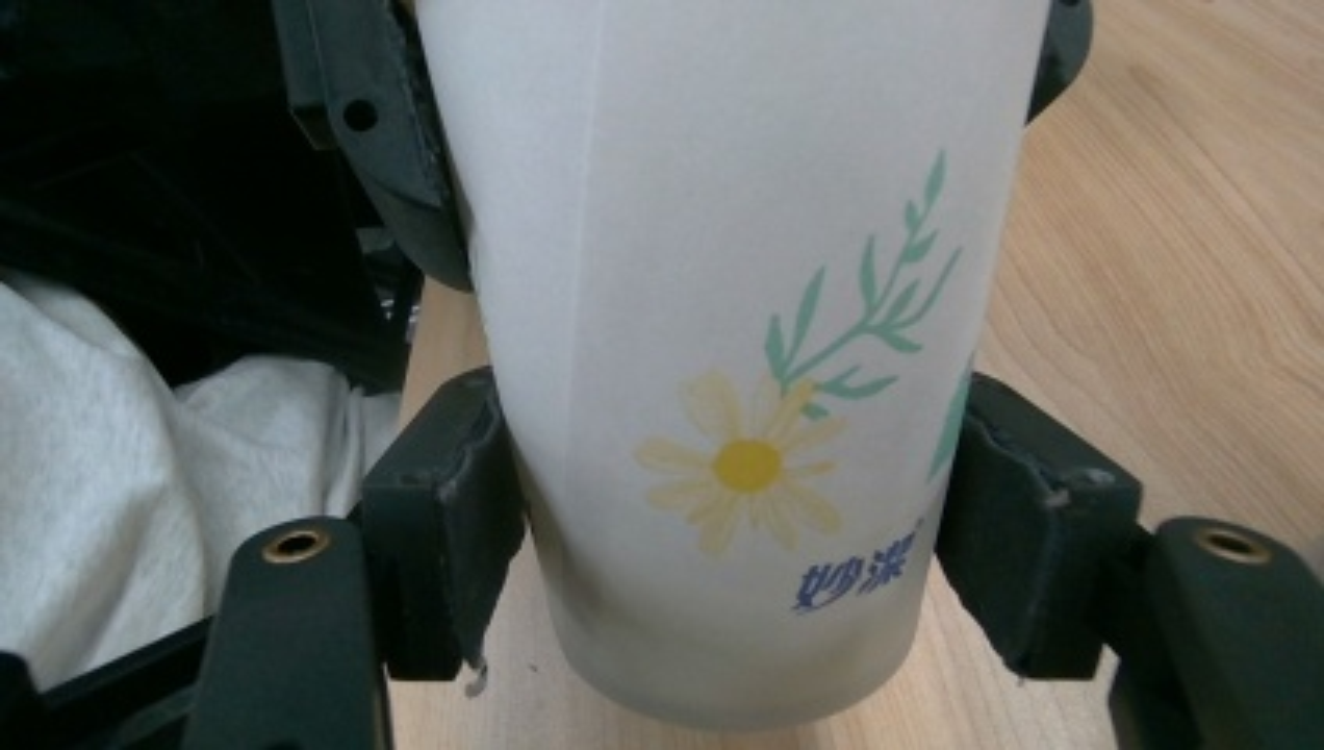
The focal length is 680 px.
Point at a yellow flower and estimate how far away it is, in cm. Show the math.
Location: (738, 479)
Edges: (638, 459), (828, 470)
Span in pixels = √((828 − 638)² + (470 − 459)²) = 190 px
Physical span ≈ 1.9 cm
Distance from the camera = focal length × physical span / span in pixels = 680 × 1.9 / 190 = 6.8 cm
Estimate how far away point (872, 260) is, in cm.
6.0
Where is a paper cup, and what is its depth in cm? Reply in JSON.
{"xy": [738, 157], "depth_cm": 5.5}
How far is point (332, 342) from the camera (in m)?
0.335
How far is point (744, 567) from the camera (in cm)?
7.5
